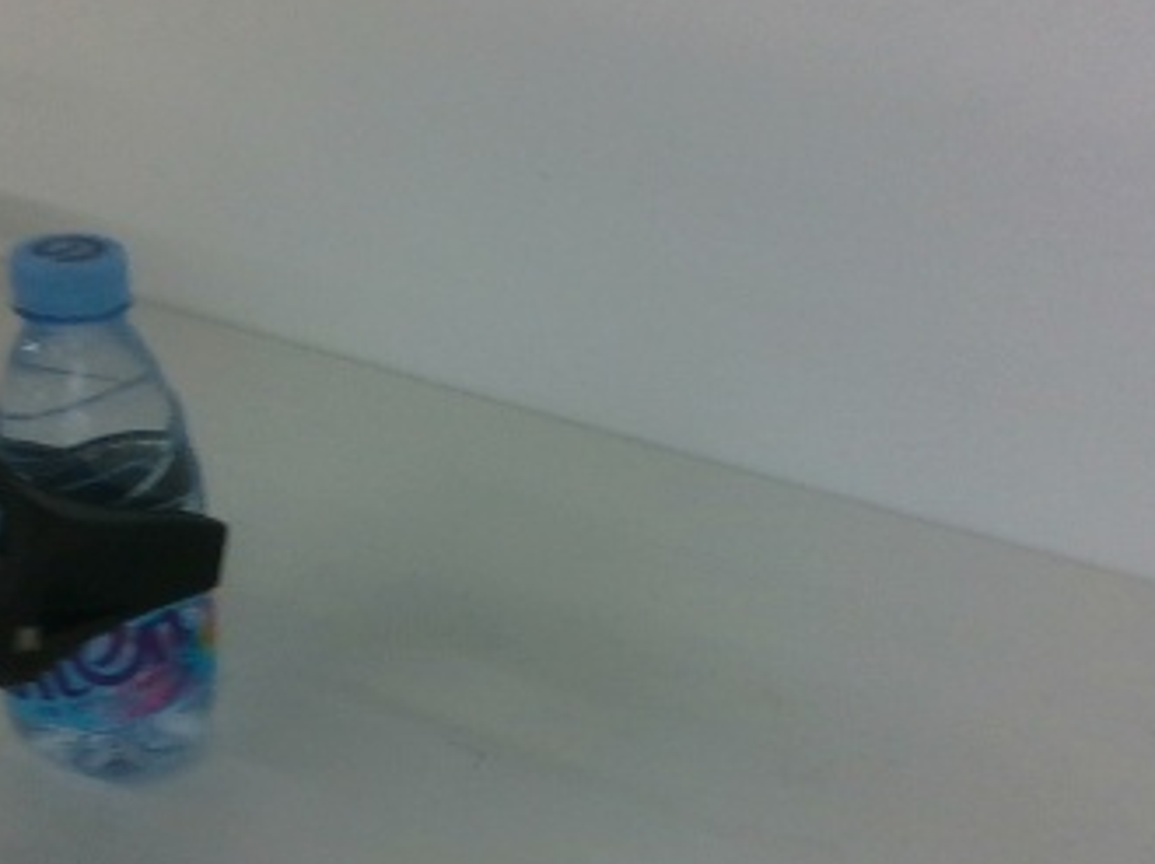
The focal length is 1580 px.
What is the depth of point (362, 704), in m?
0.537
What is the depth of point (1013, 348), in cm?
58.5
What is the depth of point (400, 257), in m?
0.697
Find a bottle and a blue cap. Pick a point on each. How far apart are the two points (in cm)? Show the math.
Bottle: at (85, 425), depth: about 42.6 cm
Blue cap: at (68, 267), depth: about 42.1 cm
Difference in the image plane: about 4.2 cm
Depth difference = 42.6 - 42.1 = 0.5 cm
Distance = sqrt(difference in the image plane^2 + depth difference^2) = sqrt(4.2^2 + 0.5^2) = 4.2 cm
